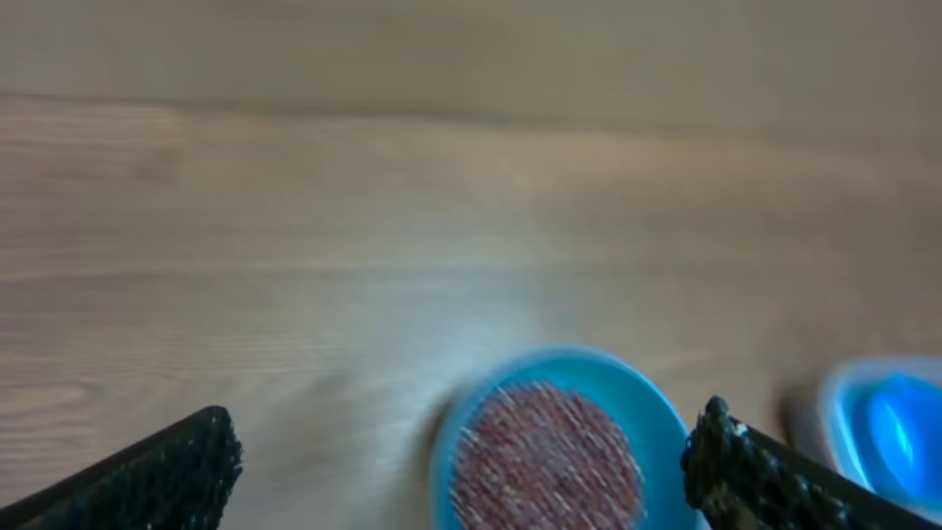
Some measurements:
Only counting the approach direction, the blue bowl at pixel (580, 368) is forward of the fingertip plane by 20 cm.
Measured against the claw, the blue bowl at pixel (580, 368) lies right.
